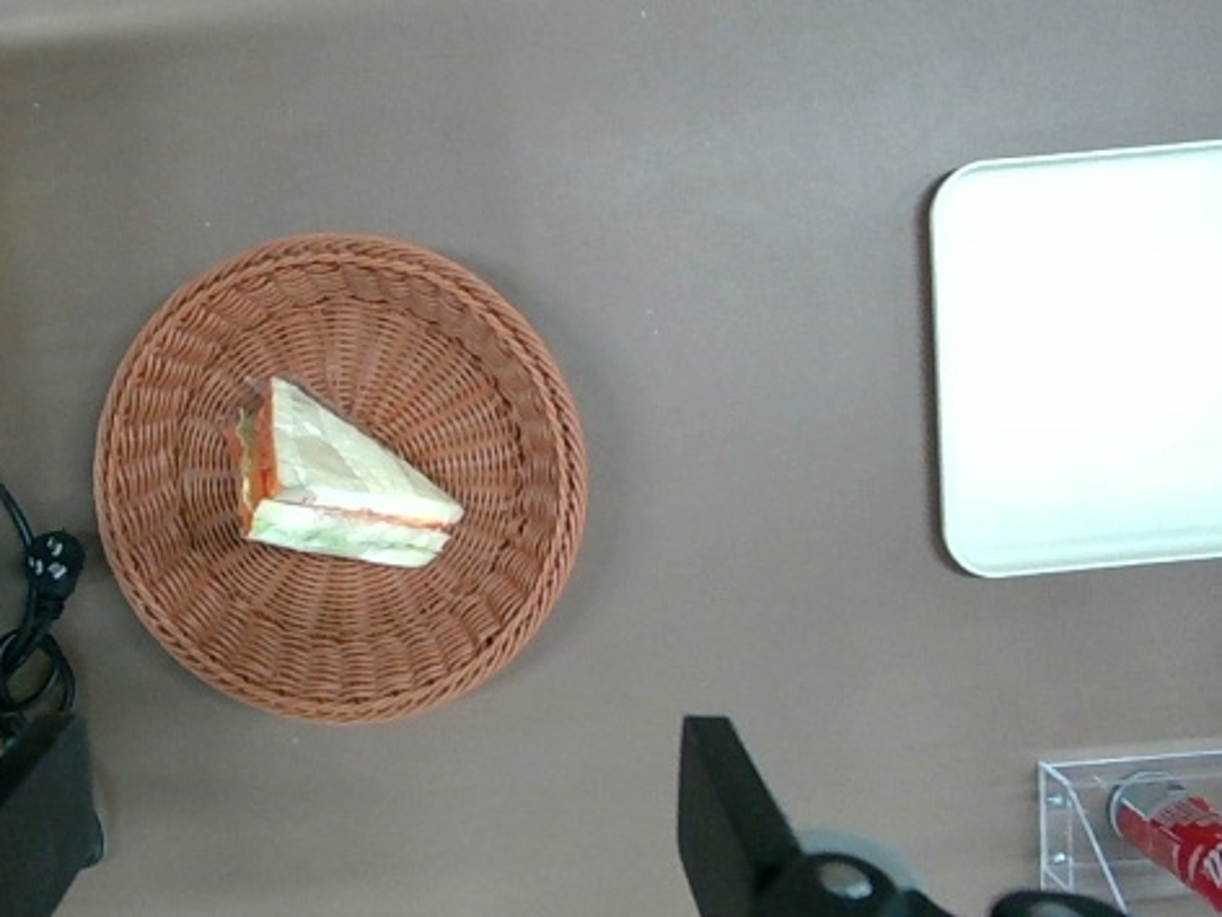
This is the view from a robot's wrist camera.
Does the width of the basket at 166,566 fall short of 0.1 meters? No.
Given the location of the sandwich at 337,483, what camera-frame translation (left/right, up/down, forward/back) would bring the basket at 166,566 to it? Right: 0.116 meters / up: 0.057 meters / back: 0.074 meters.
